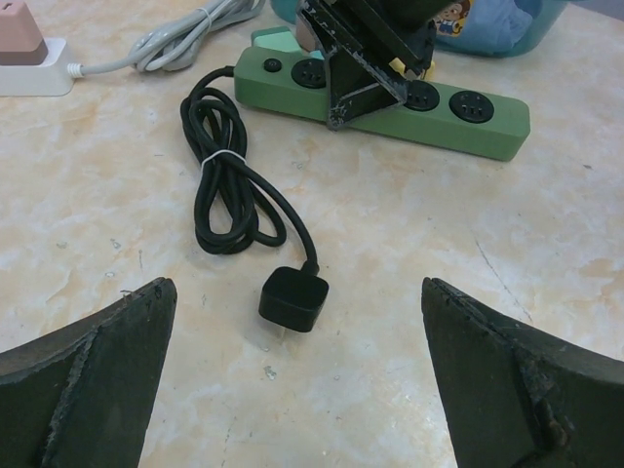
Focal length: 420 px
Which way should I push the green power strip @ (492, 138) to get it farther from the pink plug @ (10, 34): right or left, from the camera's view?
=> Right
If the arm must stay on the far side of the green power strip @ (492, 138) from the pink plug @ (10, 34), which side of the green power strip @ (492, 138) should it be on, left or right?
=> Right
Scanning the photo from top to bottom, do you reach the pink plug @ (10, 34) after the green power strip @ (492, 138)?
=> No
